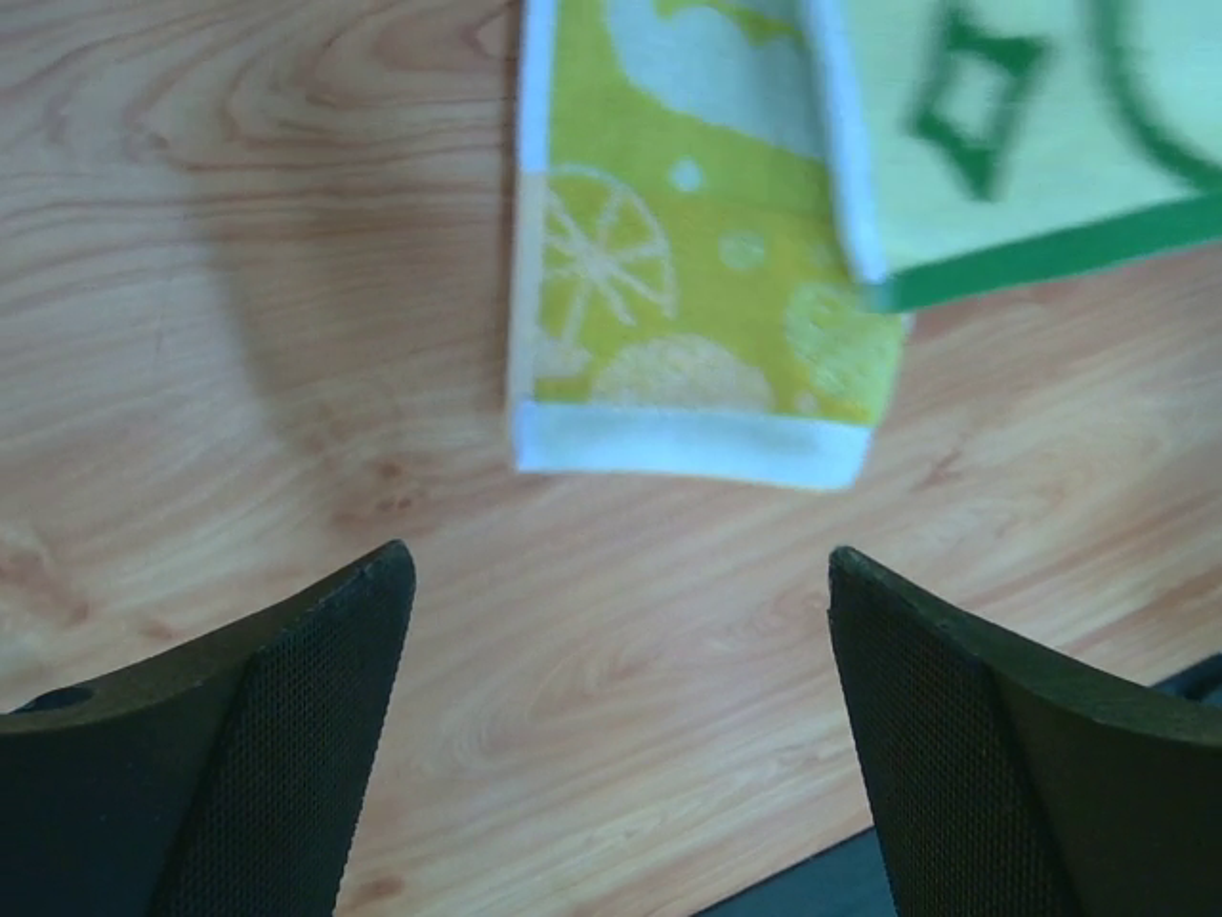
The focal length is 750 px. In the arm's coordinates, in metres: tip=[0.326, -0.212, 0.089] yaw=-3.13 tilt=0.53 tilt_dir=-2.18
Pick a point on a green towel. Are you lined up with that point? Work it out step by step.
Green towel: pixel (1028, 142)
Going straight down, the gripper lands at: (548, 452)
Offset right in the picture ≈ 0.117 m
Offset up in the picture ≈ 0.078 m
Picture right, in the arm's axes = (cos(yaw), sin(yaw)) = (cos(-3.13), sin(-3.13)) = (-1.000, -0.012)
Picture up, in the arm's axes = (-sin(yaw), cos(yaw)) = (0.012, -1.000)
Move = offset right × picture right + offset up × picture up = 0.117 × (-1.000, -0.012) + 0.078 × (0.012, -1.000) = (-0.116, -0.079) m
Goal = tip + move = (0.326, -0.212) + (-0.116, -0.079) = (0.210, -0.291) m
Length of the move = √((-0.116)² + (-0.079)²) = 0.140 m
Lined up (within 0.02 m)? 0.140 ≥ 0.02, so no
